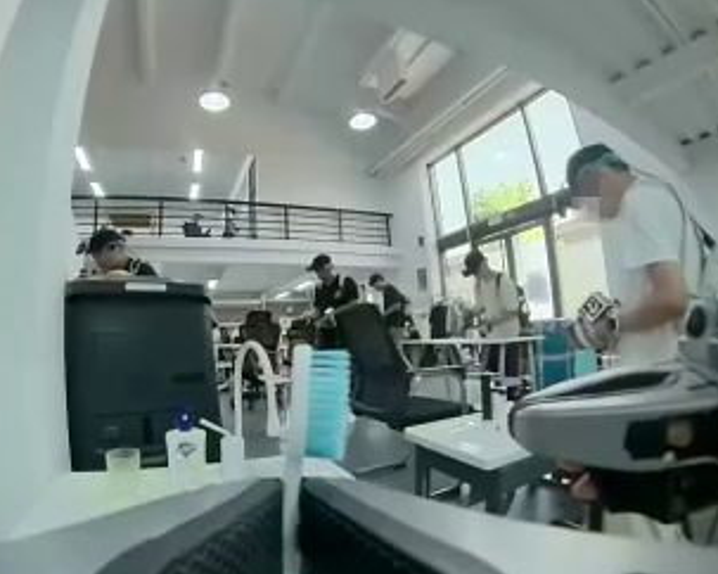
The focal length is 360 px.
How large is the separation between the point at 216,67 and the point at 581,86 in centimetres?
554.4

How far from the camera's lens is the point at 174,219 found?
586.1 centimetres

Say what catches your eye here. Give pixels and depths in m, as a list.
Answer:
- small cup [122,456]: 0.640 m

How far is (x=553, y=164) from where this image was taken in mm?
5078

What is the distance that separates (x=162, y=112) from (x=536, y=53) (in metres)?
6.077

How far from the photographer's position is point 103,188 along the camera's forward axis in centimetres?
531.4

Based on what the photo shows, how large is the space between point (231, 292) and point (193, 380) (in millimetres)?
5705

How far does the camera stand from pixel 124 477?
623 mm

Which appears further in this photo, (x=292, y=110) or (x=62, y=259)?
(x=292, y=110)

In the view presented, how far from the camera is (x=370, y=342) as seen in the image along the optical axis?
5.974ft

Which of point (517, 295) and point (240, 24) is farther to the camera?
point (240, 24)

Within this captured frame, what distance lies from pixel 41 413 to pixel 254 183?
6324 millimetres

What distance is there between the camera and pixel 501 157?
5885 mm

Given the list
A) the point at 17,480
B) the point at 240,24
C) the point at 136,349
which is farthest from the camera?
the point at 240,24

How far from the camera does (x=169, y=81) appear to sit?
536.8 cm

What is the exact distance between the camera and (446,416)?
1666 millimetres

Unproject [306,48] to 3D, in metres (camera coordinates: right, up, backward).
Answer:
(-0.687, 3.773, -5.025)

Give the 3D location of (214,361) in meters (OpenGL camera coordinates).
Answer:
(-0.499, -0.265, -1.160)
